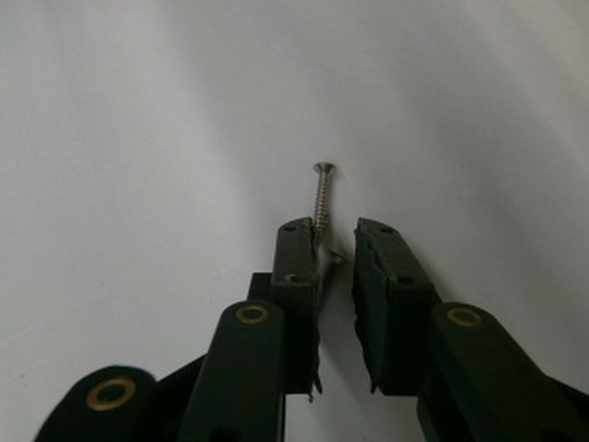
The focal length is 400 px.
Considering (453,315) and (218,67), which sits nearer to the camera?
(453,315)

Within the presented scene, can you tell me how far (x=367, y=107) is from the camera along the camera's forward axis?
0.446ft

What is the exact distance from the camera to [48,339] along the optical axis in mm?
126

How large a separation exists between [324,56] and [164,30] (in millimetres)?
64

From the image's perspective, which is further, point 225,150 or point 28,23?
point 28,23

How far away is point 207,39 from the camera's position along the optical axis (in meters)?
0.151

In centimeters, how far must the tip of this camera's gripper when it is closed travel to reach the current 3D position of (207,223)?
4.2

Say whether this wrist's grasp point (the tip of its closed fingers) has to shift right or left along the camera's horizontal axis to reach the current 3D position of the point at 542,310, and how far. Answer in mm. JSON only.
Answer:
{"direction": "right", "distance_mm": 61}

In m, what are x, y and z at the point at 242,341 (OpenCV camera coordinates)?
(-0.008, 0.019, 0.063)

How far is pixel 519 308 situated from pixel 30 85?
0.615ft

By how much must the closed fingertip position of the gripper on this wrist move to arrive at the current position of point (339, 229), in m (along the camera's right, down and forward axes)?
(0.005, -0.004, 0.013)

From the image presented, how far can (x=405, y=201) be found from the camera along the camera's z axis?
0.126 metres

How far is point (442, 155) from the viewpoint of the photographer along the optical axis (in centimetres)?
12.8

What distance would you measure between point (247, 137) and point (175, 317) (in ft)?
0.209

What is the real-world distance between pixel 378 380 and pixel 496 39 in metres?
0.124

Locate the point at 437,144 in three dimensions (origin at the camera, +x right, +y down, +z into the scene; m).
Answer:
(0.046, -0.025, 0.129)

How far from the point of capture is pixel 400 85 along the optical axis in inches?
5.38

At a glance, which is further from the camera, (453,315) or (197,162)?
(197,162)

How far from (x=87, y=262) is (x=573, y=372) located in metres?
0.148

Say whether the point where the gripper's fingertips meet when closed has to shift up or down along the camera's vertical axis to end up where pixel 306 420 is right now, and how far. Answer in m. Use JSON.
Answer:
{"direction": "down", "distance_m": 0.049}

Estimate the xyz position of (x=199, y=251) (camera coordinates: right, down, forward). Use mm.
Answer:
(-30, 10, 129)

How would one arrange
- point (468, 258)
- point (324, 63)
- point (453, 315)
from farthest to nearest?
point (324, 63)
point (468, 258)
point (453, 315)

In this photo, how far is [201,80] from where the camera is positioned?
5.77 inches

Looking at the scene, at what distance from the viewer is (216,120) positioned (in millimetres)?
141

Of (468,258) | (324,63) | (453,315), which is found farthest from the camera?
(324,63)

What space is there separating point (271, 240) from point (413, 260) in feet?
0.189

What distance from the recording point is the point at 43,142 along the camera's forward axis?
0.145 m
